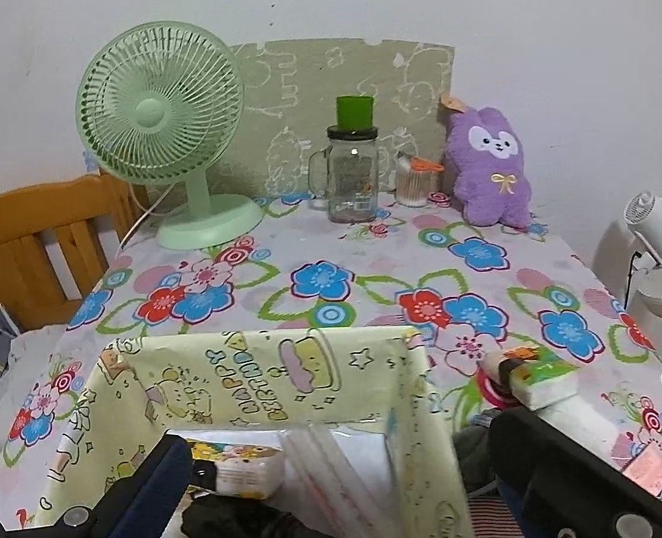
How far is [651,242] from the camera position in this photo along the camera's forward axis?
563 mm

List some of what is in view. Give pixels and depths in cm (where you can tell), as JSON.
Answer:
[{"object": "yellow tissue pack", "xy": [241, 467], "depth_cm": 17.9}, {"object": "yellow cartoon-print box", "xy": [272, 370], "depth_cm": 21.7}, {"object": "swab pot", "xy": [414, 185], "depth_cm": 60.3}, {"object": "glass jar", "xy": [354, 176]}, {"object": "clear plastic sleeve", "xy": [344, 479]}, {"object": "green fan", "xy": [163, 122], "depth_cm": 38.1}]

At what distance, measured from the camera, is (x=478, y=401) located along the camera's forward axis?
10.89 inches

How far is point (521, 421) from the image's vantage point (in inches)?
2.76

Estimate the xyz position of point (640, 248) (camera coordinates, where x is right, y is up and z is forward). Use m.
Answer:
(0.675, 0.082, 0.613)

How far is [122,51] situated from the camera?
33.3 centimetres

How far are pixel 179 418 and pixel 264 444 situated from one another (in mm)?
66

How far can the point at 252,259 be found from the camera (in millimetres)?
487

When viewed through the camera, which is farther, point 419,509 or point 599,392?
point 599,392

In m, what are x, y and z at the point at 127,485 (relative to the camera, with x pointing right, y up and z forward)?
(-0.052, -0.052, 0.072)

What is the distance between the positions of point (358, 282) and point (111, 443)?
31.0 centimetres

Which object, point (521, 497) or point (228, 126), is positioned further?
point (228, 126)

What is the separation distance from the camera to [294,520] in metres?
0.171

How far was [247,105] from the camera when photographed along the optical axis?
0.597 meters

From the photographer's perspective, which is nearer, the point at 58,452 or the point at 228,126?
the point at 58,452

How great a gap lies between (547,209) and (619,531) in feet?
2.701

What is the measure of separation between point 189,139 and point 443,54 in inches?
17.56

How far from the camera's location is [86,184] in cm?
59.2
